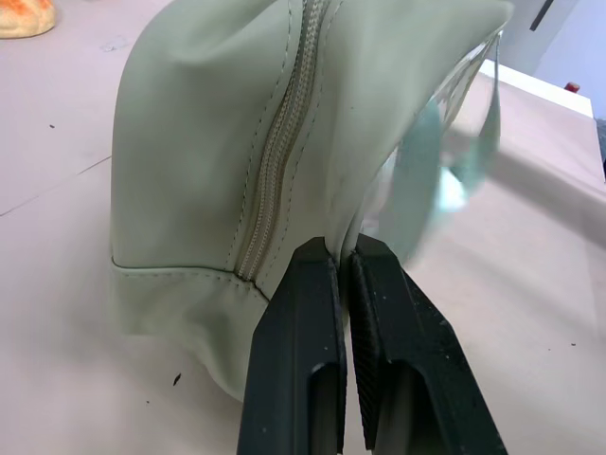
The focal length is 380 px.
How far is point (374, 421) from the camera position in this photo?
0.066 metres

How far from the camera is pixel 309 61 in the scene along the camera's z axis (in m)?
0.095

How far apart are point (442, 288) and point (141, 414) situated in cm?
18.6

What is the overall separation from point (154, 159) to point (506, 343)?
0.718 ft

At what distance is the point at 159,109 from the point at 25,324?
14.1 centimetres

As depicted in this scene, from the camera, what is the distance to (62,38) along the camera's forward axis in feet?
1.251

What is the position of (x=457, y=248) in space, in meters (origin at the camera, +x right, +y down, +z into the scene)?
(0.114, 0.015, 0.277)

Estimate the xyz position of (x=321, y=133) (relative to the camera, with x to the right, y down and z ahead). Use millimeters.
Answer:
(5, -25, 98)

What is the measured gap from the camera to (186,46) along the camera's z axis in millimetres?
99

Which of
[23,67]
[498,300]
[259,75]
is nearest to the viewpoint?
[259,75]

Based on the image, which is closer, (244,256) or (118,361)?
(244,256)

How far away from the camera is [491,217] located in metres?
0.316

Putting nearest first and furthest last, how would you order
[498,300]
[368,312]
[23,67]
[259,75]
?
1. [368,312]
2. [259,75]
3. [498,300]
4. [23,67]

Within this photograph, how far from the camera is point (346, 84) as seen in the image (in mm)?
86

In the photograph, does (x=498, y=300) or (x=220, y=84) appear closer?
(x=220, y=84)

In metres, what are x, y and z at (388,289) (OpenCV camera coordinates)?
(0.016, 0.011, 0.070)

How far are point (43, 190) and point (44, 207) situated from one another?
1.6cm

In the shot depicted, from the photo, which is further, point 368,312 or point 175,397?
point 175,397

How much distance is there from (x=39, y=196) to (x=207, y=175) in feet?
0.594

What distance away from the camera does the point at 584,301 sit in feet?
0.873

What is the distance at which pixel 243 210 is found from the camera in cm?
11.7

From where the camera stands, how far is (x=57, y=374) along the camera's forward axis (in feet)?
0.534

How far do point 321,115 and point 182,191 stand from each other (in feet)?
0.159
